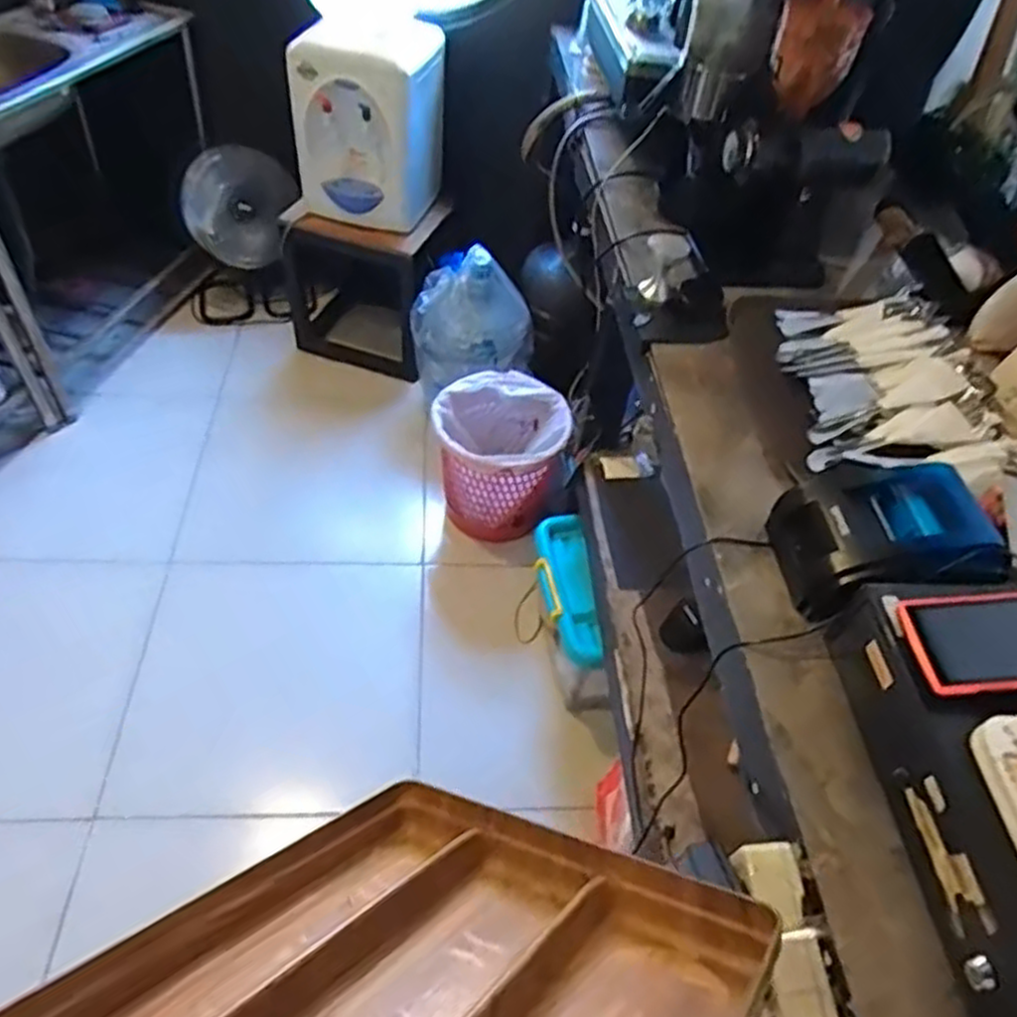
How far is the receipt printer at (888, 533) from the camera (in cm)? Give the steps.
Opposite edges: (773, 554), (984, 508)
Physical size ≈ 21.1 cm
Size in pixels = √((984 - 773)² + (554 - 508)²) = 216 px
Focal length ≈ 750 px
Distance from the camera = focal length · physical size / size in pixels = 750 · 21.1 / 216 = 73.3 cm
